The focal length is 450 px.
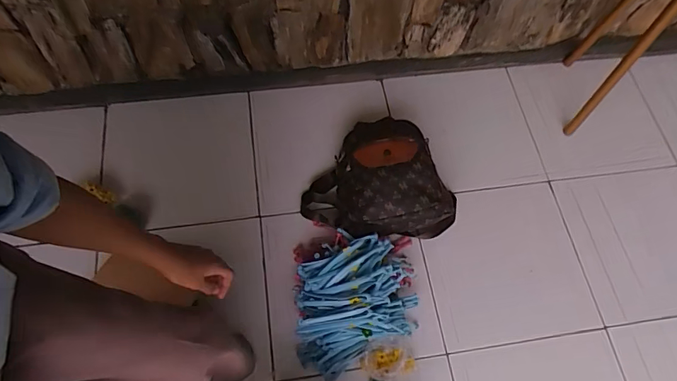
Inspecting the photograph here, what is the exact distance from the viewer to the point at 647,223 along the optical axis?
1206mm

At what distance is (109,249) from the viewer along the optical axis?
18.79 inches

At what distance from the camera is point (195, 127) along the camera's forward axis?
128.0 cm

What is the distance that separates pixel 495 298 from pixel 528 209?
254 mm

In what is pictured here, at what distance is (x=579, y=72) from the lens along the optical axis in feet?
4.466

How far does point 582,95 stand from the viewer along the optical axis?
136.2 centimetres

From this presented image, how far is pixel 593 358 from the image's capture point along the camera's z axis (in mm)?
1038

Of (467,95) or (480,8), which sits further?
(467,95)

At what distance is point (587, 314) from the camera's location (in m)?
1.082

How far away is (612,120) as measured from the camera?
1.323m

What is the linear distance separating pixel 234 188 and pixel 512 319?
0.864m

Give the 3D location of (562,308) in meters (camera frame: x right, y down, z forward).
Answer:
(0.537, 0.283, 1.083)

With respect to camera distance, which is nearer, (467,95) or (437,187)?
(437,187)

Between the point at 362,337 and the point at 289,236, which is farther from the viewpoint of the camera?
the point at 289,236

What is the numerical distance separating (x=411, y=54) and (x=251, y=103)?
18.40 inches

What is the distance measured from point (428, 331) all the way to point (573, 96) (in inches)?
33.65

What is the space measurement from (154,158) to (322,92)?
0.520 metres

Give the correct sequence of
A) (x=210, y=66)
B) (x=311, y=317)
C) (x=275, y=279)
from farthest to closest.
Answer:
(x=210, y=66) > (x=275, y=279) > (x=311, y=317)

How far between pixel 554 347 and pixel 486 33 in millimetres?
816

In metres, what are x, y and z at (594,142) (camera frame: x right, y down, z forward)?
(0.759, -0.141, 1.338)

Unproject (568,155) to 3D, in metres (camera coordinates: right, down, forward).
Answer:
(0.697, -0.106, 1.366)

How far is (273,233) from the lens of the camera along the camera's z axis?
3.634ft

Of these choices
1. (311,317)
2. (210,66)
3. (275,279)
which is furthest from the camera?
(210,66)
